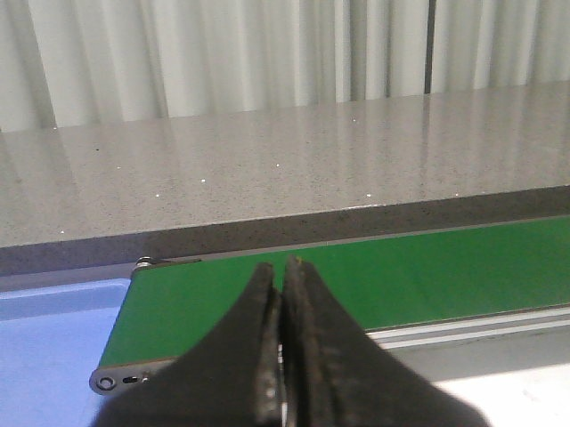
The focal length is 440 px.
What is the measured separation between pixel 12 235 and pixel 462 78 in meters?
1.104

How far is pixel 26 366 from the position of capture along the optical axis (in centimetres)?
46.9

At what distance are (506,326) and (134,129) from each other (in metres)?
0.914

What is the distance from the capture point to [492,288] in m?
0.421

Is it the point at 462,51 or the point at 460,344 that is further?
the point at 462,51

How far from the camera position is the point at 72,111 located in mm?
1104

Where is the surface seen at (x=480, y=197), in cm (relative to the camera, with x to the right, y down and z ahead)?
(25.0, 0.5, 56.4)

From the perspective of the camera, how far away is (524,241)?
1.616 ft

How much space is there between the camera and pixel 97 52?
42.52 inches

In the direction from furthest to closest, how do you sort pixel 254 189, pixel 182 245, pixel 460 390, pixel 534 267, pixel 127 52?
pixel 127 52 > pixel 254 189 > pixel 182 245 > pixel 534 267 > pixel 460 390

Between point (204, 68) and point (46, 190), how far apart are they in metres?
0.555

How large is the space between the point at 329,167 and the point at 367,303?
1.049 ft

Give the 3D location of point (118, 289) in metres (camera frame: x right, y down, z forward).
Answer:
(-0.211, 0.121, 0.554)

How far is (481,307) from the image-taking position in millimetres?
399

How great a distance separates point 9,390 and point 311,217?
1.213 feet

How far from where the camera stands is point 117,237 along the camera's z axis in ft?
1.764

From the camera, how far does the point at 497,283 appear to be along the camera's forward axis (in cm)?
42.8

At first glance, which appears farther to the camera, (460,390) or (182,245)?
(182,245)

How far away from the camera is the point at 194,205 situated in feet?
1.972

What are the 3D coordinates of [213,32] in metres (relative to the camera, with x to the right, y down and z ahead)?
(-0.182, -0.405, 1.101)

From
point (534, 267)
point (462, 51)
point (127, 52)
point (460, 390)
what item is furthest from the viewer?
point (462, 51)

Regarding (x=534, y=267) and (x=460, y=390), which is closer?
(x=460, y=390)

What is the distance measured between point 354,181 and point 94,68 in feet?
2.605
